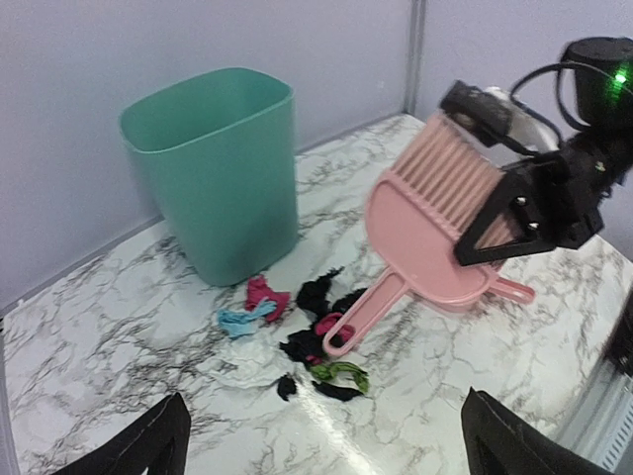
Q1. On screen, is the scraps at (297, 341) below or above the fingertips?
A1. Above

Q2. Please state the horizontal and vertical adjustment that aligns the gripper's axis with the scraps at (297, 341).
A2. Left by 1.4 inches; down by 7.9 inches

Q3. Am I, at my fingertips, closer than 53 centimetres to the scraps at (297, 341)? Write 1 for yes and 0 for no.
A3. 1

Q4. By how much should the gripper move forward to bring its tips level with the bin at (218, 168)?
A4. 11.0 inches

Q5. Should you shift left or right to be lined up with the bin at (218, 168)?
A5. Left

